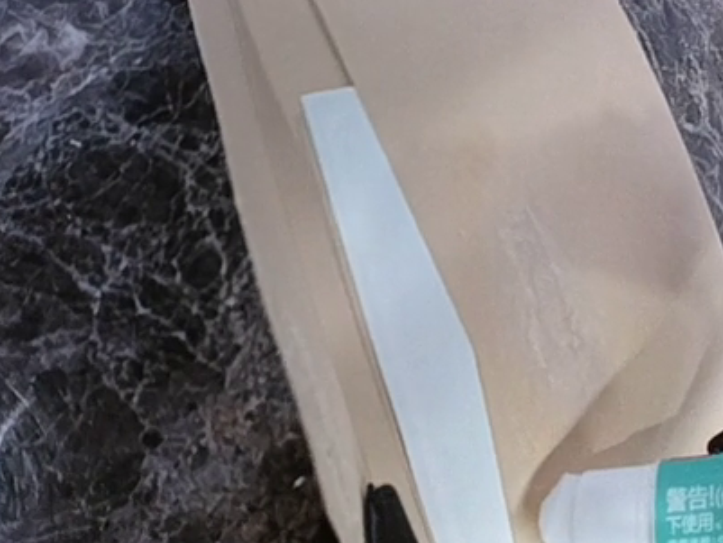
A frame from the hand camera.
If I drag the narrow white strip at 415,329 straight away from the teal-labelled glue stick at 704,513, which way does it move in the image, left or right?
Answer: left
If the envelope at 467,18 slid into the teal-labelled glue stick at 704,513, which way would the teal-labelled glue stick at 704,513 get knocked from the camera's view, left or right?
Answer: right
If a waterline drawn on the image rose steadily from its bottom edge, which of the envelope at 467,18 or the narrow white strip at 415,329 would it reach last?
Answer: the envelope
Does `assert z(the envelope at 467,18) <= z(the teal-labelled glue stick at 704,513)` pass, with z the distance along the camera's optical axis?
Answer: no
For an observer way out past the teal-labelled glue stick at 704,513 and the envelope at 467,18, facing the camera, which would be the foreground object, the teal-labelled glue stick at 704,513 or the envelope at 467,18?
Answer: the envelope
